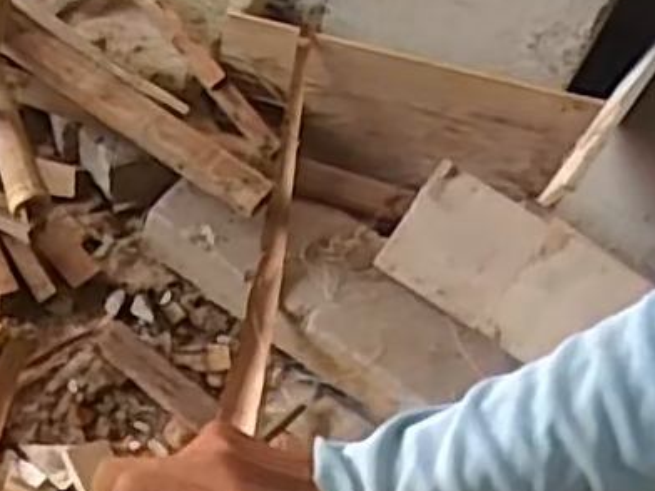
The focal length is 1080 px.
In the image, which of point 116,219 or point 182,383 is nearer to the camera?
point 182,383

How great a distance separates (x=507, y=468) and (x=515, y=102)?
1086 millimetres

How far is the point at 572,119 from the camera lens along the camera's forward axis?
1.480 meters

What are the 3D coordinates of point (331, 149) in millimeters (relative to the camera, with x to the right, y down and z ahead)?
(5, -148, 1660)

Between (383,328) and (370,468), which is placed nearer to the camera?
(370,468)

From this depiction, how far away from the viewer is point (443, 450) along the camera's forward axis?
0.462m

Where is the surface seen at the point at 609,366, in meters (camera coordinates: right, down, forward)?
(0.112, 0.048, 0.461)

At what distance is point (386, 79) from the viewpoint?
4.945ft

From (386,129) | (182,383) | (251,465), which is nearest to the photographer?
(251,465)

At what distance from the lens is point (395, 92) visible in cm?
152.9

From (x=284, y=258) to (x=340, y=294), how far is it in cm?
9.0

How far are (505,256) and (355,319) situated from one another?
213 millimetres

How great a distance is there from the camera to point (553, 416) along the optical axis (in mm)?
460

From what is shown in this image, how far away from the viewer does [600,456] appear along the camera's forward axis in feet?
1.501

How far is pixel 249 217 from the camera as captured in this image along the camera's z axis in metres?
1.478

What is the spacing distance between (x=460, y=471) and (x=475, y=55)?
1123 millimetres

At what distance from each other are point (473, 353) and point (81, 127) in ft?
2.129

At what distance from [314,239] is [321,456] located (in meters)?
1.050

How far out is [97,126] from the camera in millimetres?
1529

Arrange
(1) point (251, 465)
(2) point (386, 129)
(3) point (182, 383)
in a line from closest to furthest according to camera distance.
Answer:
(1) point (251, 465), (3) point (182, 383), (2) point (386, 129)

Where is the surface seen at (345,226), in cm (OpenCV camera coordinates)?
(2.3, -2.8, 154.5)

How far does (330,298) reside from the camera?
58.02 inches
